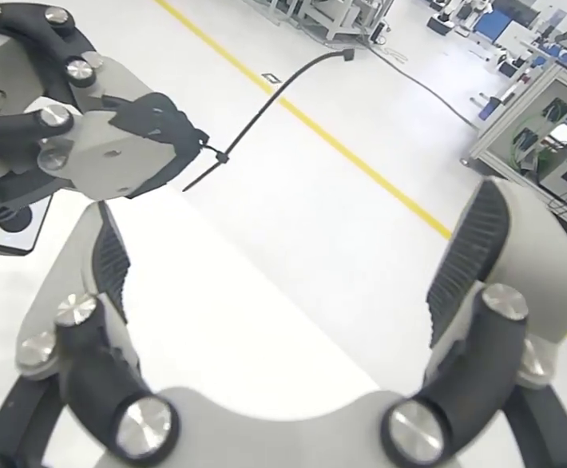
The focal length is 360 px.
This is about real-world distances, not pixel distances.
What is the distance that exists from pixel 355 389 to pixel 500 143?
299.3 centimetres

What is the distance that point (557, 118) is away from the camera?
2534 millimetres

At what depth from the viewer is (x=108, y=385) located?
71 mm

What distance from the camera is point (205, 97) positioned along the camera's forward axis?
6.343ft

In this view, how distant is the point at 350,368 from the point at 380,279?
1.222m

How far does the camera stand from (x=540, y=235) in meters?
0.078

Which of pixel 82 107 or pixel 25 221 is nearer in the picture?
pixel 82 107

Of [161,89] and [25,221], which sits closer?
[25,221]

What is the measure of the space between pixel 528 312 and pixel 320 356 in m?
0.367

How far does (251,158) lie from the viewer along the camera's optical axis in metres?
1.771

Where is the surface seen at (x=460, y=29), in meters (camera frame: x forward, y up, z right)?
(5.792, 3.646, 3.154)

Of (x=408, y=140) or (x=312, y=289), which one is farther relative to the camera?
(x=408, y=140)

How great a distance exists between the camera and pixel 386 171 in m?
2.260

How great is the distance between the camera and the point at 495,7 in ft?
17.732

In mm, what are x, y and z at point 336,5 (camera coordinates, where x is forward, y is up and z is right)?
(3432, 2441, 567)

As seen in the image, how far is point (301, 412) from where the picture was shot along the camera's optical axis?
382 mm

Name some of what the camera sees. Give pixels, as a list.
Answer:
- zip tie (261, 109)

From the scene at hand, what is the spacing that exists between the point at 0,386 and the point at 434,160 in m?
2.835
